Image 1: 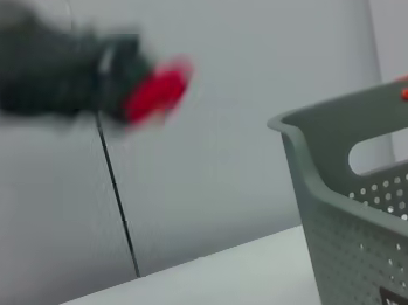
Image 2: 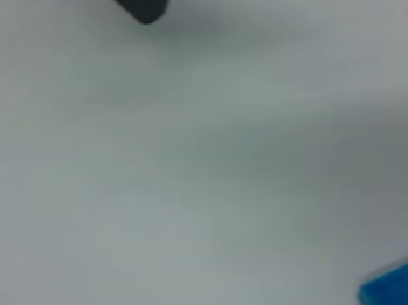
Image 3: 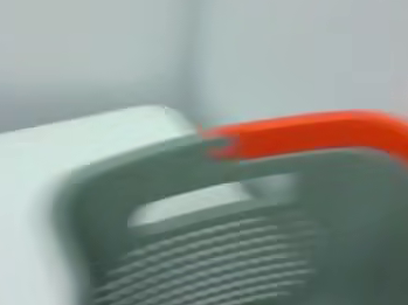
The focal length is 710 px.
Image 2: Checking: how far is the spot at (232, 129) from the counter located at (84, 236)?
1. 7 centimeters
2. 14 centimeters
1.
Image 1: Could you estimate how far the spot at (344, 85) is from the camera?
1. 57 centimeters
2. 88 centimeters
2.
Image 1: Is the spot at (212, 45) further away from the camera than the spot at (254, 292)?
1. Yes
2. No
1.
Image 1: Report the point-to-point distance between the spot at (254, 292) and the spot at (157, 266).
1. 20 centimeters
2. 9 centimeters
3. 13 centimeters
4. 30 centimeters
1.
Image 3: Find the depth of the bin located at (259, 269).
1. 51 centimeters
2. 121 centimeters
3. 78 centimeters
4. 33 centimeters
1.
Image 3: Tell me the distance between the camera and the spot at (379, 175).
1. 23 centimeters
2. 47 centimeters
2.
